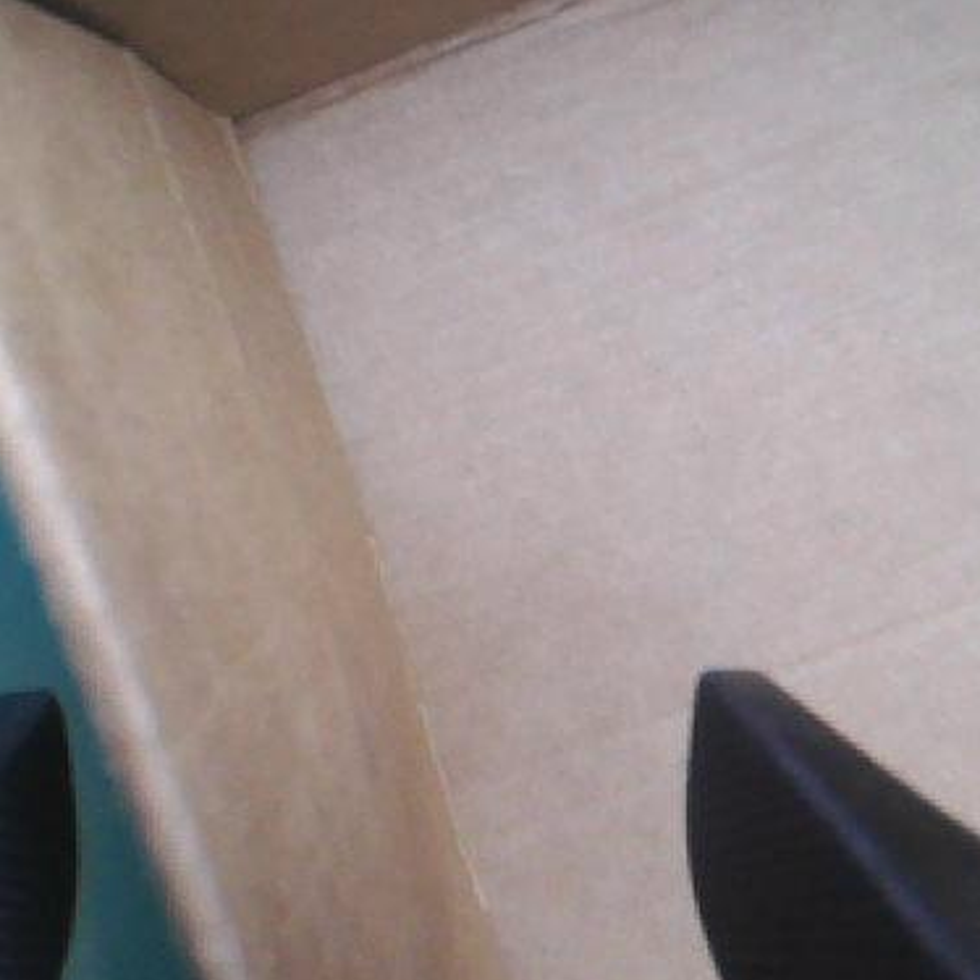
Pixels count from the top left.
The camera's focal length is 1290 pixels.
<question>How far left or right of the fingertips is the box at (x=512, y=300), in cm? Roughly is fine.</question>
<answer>Roughly 2 centimeters right for the box at (x=512, y=300).</answer>
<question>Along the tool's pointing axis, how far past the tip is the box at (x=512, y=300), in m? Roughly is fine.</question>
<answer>0.08 meters from the fingertips.</answer>
